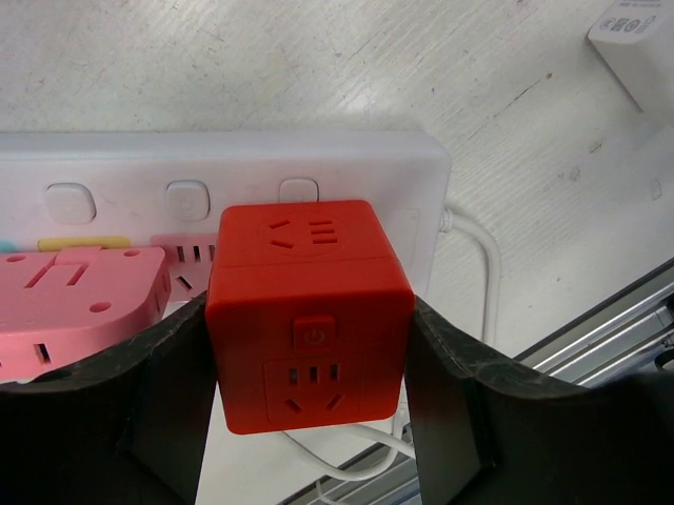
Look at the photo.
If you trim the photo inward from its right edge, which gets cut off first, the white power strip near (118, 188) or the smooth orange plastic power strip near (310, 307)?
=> the smooth orange plastic power strip
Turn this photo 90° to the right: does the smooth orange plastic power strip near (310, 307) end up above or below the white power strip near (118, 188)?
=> below
